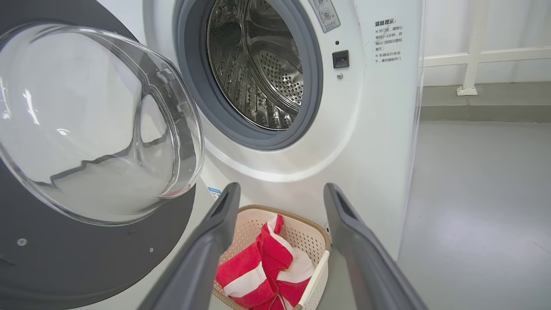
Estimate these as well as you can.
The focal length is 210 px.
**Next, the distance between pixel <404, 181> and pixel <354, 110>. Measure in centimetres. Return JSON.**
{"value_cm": 15.0}

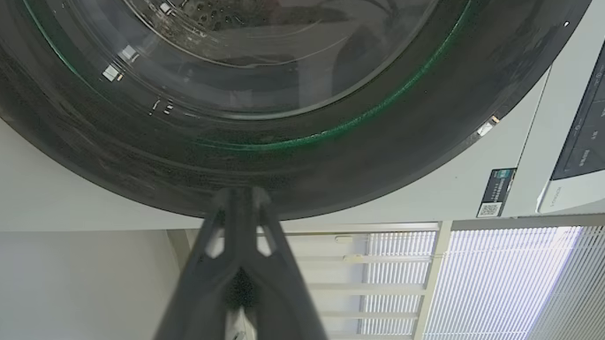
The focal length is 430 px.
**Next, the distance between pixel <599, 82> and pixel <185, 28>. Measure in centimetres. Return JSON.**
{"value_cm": 38.6}

